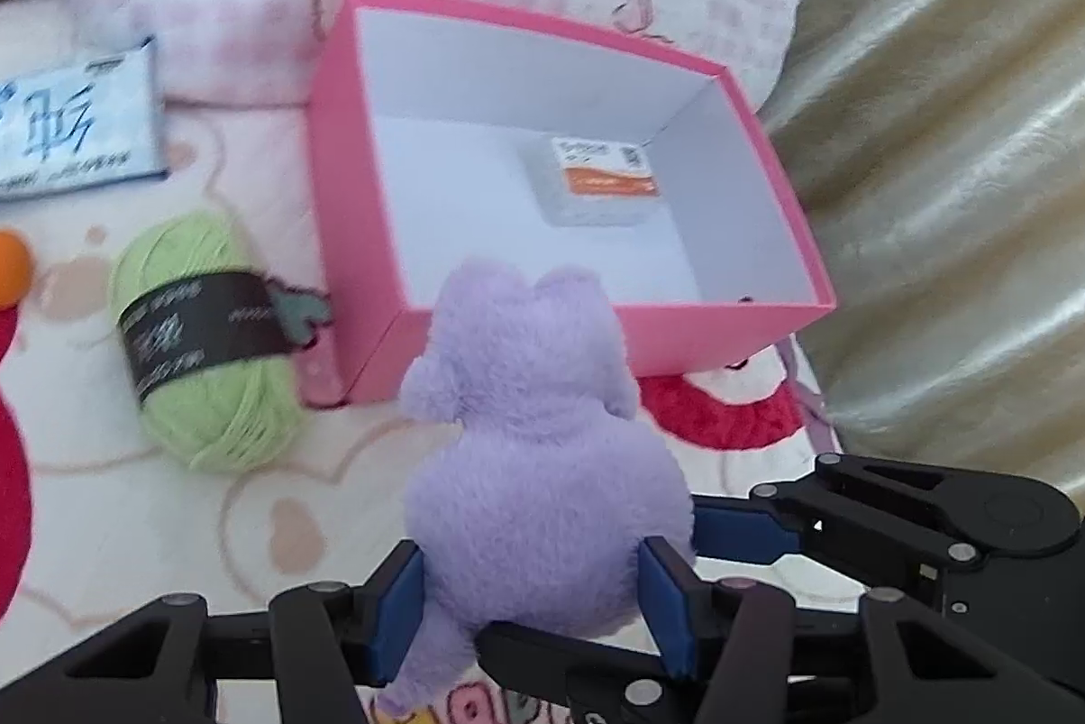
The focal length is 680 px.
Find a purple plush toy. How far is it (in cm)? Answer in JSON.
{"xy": [529, 520], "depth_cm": 14.5}
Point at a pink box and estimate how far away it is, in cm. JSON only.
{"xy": [433, 97], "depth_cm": 40.7}
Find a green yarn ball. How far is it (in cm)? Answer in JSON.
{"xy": [229, 418], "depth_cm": 25.9}
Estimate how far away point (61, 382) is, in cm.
27.1
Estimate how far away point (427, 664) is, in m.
0.143
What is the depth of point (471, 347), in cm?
16.1
